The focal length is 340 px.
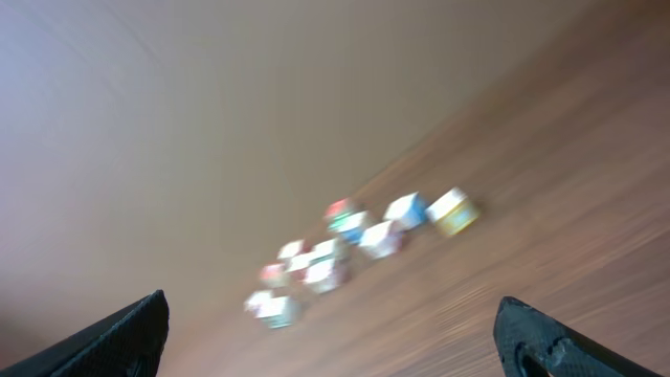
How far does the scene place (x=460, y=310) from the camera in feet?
0.969

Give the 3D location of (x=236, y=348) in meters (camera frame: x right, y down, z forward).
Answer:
(-0.156, 0.262, 0.551)

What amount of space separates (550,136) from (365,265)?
10.39 inches

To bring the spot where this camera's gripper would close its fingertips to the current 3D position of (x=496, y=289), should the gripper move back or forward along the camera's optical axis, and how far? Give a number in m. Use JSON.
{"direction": "forward", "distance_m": 0.189}

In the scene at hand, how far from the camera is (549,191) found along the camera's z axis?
31.7cm

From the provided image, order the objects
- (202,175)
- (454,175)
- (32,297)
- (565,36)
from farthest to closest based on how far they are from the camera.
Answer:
(32,297)
(202,175)
(565,36)
(454,175)

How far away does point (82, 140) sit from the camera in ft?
2.048

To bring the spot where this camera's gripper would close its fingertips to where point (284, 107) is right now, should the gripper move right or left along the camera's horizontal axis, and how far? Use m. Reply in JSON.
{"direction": "left", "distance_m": 0.082}

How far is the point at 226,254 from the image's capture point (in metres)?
0.736

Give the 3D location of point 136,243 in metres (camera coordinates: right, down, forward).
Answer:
(-0.421, 0.120, 0.728)

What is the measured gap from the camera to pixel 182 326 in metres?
0.837

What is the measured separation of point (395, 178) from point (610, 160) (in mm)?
309

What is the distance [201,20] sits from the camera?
53.0cm

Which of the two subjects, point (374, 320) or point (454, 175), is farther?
point (454, 175)

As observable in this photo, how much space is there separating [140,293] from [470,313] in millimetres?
774

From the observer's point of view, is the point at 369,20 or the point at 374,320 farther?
the point at 369,20

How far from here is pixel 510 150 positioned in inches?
15.81

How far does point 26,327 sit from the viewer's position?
0.849m

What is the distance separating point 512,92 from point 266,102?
0.387 meters

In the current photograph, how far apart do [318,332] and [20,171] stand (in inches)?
26.29

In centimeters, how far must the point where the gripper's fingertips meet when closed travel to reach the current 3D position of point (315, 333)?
36.0

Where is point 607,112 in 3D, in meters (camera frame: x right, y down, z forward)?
(0.273, -0.074, 0.333)

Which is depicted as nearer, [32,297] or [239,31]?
[239,31]

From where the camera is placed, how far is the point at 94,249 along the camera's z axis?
2.418 ft

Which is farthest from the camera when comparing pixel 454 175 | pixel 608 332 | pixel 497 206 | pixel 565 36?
pixel 565 36

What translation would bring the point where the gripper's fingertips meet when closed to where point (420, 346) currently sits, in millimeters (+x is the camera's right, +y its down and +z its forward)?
(79, 105, 205)

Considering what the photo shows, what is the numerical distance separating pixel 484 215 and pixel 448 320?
122 millimetres
